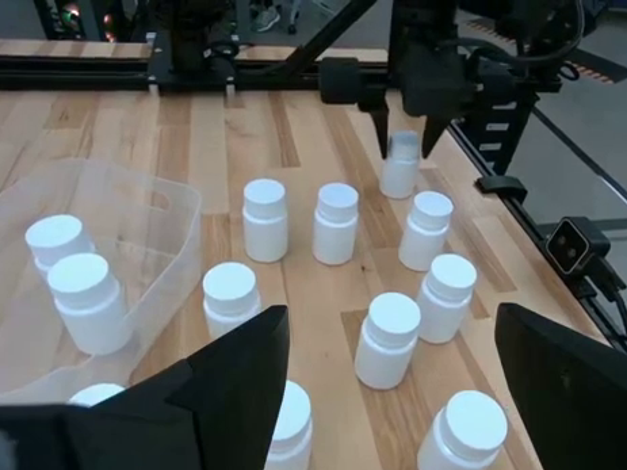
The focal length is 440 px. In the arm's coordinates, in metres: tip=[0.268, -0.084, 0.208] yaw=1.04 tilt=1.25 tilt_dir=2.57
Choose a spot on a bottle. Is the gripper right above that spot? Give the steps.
Bottle: pixel (465, 439)
Spot straight below the gripper: below the image
Offset right in the image ~ 0.067 m
Offset up in the image ~ 0.048 m
Image right, in the arm's axes = (cos(yaw), sin(yaw)) = (cos(1.04), sin(1.04)) = (0.506, 0.862)
Image up, in the arm's axes = (-sin(yaw), cos(yaw)) = (-0.862, 0.506)
Move = offset right * image right + offset up * image up = 0.067 * (0.506, 0.862) + 0.048 * (-0.862, 0.506) = (-0.007, 0.082) m
Goal = tip + move = (0.268, -0.084) + (-0.007, 0.082) = (0.261, -0.002) m
Distance to move = sqrt((-0.007)**2 + 0.082**2) = 0.082 m
Lined up (within 0.02 m)? 0.082 >= 0.02, so no
